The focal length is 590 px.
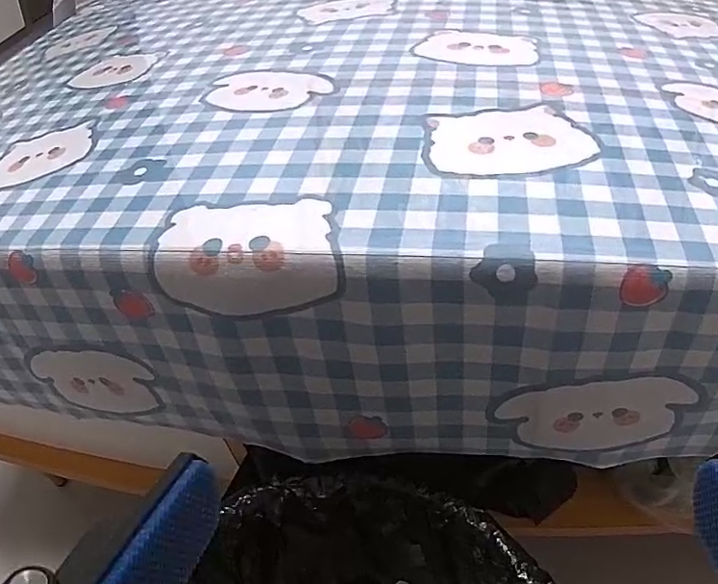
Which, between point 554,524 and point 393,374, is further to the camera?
point 554,524

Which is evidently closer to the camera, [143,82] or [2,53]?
[143,82]

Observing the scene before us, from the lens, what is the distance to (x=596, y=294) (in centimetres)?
25.7

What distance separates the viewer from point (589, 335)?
27.6cm

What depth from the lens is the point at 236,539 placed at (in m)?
0.404

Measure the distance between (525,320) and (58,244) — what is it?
10.26 inches

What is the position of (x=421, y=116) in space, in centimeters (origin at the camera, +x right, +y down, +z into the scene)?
(3.7, -11.1, 36.3)

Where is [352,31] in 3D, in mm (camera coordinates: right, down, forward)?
(-13, -235, 502)

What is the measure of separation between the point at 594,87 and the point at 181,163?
28.7cm

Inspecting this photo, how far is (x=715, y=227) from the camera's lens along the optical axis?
25.8 centimetres

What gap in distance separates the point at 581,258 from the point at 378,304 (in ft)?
0.323

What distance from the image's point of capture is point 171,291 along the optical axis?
30.7 centimetres

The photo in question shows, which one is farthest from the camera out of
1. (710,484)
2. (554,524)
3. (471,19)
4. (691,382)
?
(471,19)

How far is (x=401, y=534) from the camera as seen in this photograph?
42.4 cm

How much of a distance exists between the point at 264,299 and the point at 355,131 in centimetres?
12.7

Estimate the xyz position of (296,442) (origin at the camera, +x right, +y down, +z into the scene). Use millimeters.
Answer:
(-43, 98, 382)

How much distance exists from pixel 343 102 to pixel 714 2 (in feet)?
1.705

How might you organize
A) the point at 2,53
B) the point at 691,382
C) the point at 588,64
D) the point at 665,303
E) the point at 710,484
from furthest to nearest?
1. the point at 2,53
2. the point at 588,64
3. the point at 691,382
4. the point at 665,303
5. the point at 710,484

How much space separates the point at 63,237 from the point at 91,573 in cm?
28.2

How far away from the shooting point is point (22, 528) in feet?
2.225

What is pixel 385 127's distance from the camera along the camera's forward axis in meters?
0.357

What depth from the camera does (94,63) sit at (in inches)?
21.62
